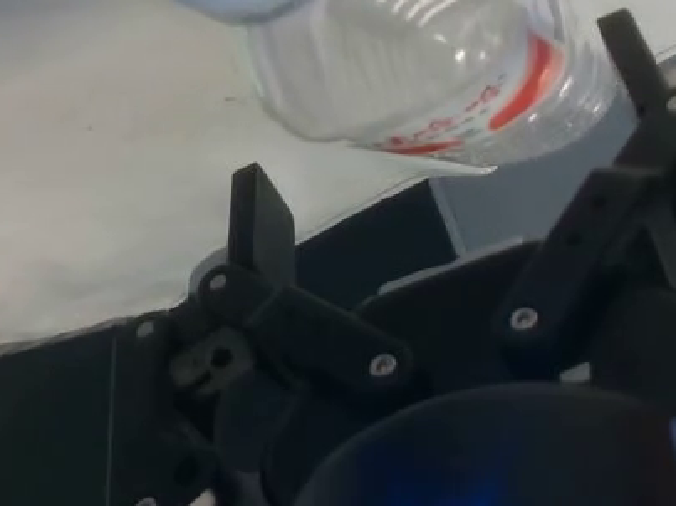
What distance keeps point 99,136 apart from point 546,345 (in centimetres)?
26.2

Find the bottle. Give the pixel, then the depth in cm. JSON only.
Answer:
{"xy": [425, 25], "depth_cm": 19.0}

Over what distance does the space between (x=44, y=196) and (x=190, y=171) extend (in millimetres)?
74

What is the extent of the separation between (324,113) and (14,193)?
22.9 cm

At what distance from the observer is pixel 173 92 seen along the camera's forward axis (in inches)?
13.63

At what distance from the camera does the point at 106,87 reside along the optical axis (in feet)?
1.046

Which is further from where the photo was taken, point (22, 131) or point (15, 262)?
point (15, 262)

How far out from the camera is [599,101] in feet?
1.003

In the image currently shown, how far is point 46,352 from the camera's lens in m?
0.927

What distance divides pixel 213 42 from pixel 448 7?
0.448ft

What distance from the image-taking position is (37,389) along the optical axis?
2.992 ft

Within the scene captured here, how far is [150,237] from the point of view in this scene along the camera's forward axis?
1.916 feet

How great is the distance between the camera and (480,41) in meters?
0.202

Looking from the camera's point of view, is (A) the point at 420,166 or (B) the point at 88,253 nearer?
(B) the point at 88,253

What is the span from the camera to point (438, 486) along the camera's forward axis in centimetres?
11.2

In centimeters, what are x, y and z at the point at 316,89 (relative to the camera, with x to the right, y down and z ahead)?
(-0.4, -3.1, 19.5)

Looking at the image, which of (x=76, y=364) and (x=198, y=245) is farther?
(x=76, y=364)

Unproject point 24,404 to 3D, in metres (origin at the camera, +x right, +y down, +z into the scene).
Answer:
(-0.279, 0.135, 0.905)
